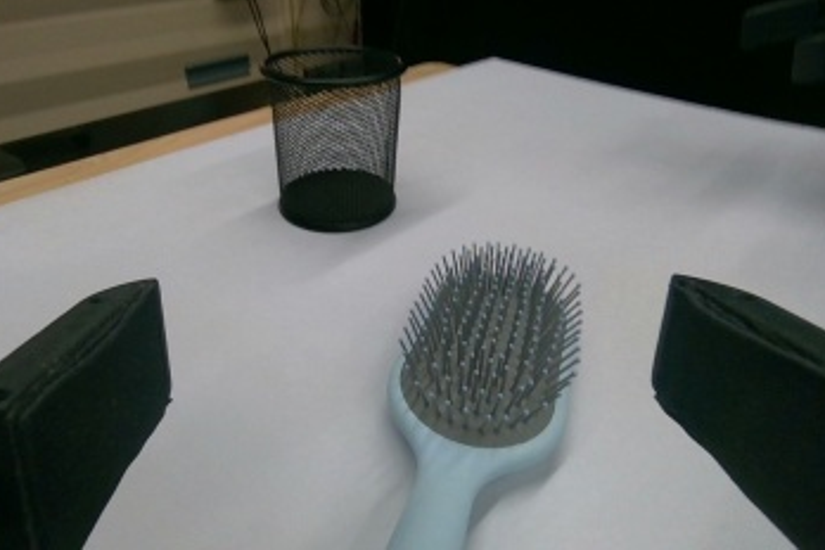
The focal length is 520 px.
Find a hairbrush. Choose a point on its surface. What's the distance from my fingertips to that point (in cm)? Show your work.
Where the fingertips would meet: pixel (400, 299), depth ≈ 11.4 cm
Hairbrush: pixel (482, 375), depth ≈ 19.3 cm
Forward = object depth − fingertip depth = 19.3 − 11.4 = 7.9 cm
Right of the fingertips ≈ 3.7 cm
Down from the fingertips ≈ 3.4 cm
Distance = √(forward² + right² + down²) = √(7.9² + 3.7² + 3.4²) = 9.4 cm
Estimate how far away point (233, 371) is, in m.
0.24
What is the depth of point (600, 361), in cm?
23.9
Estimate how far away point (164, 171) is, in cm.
41.0
